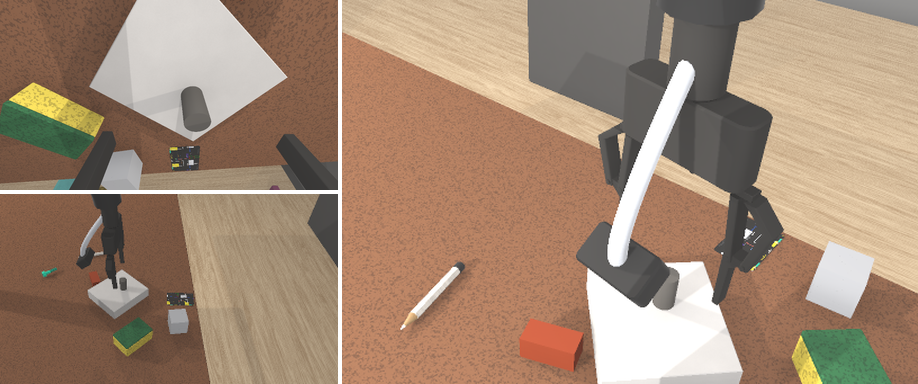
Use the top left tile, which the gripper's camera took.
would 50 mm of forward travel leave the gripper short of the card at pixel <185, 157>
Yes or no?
yes
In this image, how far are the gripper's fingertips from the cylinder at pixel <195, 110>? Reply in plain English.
The distance from the fingertips to the cylinder at pixel <195, 110> is 0.026 m.
